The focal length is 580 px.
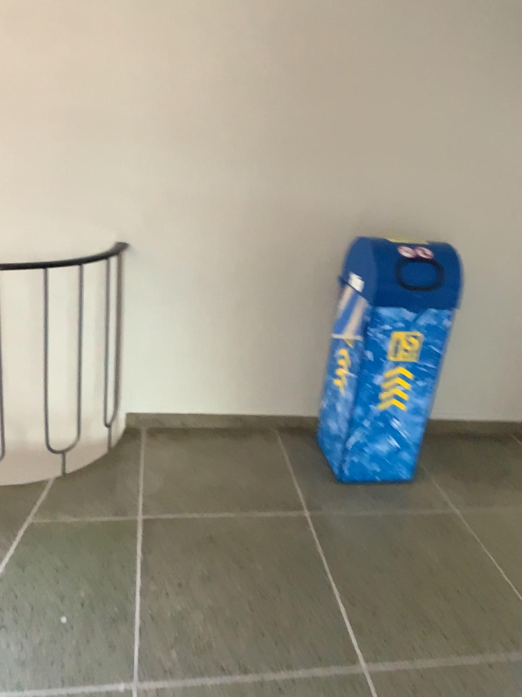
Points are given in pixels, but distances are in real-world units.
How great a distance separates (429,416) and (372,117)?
1.60 m

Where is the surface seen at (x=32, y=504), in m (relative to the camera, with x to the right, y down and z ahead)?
(-0.89, 0.64, 2.29)

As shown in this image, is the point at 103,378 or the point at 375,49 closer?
the point at 375,49

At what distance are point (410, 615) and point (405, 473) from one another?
0.78 m

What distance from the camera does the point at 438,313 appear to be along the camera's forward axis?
7.74 feet

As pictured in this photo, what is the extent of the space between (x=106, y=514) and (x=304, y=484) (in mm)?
866

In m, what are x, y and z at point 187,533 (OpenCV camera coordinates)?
(-0.28, 0.73, 2.21)

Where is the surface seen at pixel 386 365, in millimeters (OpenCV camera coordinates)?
(531, 101, 2455)

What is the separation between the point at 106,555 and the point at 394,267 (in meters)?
1.54

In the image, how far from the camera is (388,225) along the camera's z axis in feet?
9.02

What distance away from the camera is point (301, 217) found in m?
2.66

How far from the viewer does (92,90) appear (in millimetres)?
2326

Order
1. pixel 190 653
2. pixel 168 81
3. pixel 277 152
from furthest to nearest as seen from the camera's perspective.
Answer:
1. pixel 277 152
2. pixel 168 81
3. pixel 190 653

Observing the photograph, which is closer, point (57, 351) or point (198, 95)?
point (198, 95)

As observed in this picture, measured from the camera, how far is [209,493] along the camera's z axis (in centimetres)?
247

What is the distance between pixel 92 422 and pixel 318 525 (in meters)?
1.23

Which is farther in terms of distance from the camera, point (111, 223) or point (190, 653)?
point (111, 223)

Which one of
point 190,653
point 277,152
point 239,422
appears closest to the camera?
point 190,653

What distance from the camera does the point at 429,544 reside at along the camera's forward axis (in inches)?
90.6

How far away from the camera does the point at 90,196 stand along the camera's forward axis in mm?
2477

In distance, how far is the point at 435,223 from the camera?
2.77 metres

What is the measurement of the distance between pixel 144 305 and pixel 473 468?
1799mm

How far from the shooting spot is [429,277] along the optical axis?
7.69 feet
